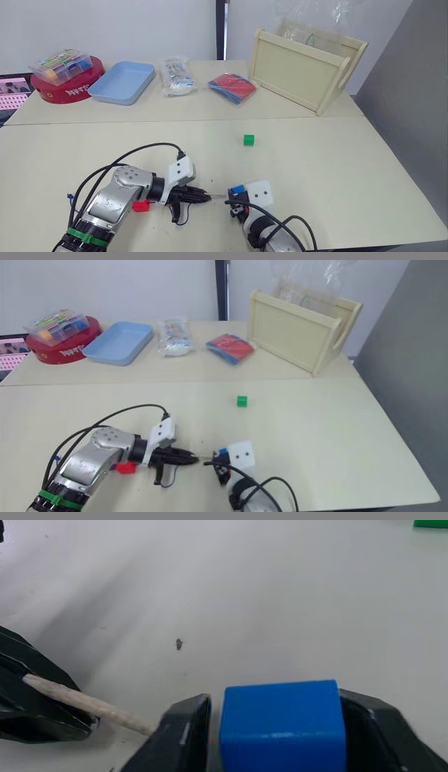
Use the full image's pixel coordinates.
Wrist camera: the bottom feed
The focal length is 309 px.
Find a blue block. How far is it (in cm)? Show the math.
Pixel: (282, 736)
Edge pixels: (220, 739), (345, 739)
Size in the image = 345 - 220 = 125 px
Actual size ~ 3.1 cm
Depth = focal length * actual size / size in the image = 309 * 3.1 / 125 = 7.7 cm
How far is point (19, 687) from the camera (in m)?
0.093
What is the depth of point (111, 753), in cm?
10.1
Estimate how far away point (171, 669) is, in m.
0.125
